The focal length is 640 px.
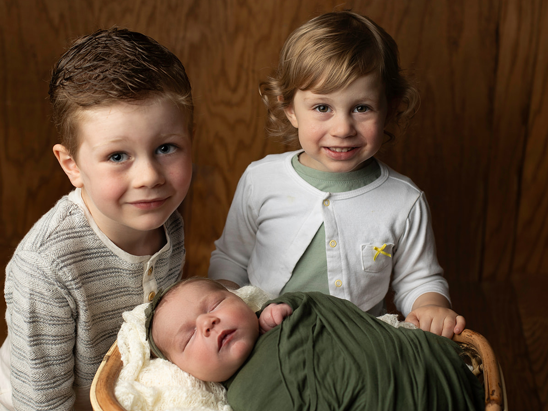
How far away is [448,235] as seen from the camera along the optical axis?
204cm

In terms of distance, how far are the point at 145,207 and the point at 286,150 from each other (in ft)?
3.58

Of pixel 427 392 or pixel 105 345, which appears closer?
pixel 427 392

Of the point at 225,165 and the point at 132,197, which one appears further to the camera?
the point at 225,165

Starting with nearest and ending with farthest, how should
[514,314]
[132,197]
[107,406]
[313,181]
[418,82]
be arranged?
[107,406]
[132,197]
[313,181]
[418,82]
[514,314]

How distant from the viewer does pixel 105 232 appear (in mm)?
991

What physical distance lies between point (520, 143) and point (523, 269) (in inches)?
16.9

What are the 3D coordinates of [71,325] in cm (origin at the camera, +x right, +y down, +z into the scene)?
(-31, 18, 95)

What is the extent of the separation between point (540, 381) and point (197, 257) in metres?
1.07

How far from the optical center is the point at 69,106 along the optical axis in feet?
2.92

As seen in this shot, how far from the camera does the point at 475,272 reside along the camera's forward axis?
2.09 metres

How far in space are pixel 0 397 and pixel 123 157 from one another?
0.49 metres

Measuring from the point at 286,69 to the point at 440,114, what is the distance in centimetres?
87

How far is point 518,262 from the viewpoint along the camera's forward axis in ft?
6.88

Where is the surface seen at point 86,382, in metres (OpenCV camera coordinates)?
(-0.30, 0.29, 1.02)

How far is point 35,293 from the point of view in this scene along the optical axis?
2.95 ft

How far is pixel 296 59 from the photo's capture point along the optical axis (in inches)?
44.5

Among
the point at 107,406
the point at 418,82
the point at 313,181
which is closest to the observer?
the point at 107,406

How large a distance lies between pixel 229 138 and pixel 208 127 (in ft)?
0.25

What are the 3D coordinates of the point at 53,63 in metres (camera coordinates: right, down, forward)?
(-0.68, -0.44, 1.94)

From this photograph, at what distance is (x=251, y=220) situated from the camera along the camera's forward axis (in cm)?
127

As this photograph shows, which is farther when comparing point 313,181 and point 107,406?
point 313,181

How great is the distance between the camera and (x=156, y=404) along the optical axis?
836mm
